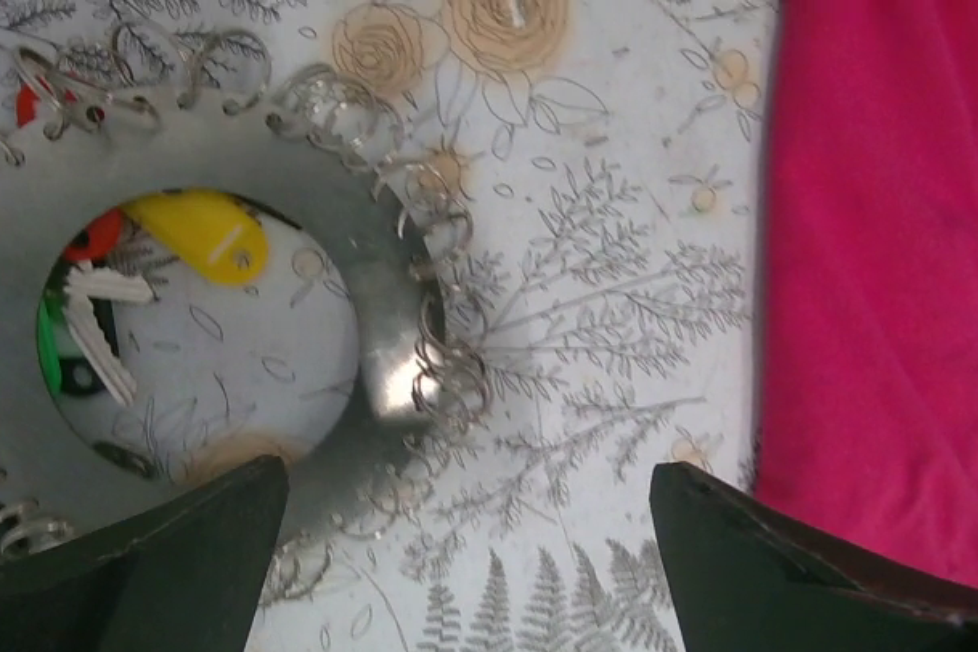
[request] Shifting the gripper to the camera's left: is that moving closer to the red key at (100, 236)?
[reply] Yes
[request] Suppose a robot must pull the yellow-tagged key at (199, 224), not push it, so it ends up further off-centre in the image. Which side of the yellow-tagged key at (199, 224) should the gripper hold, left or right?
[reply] Left
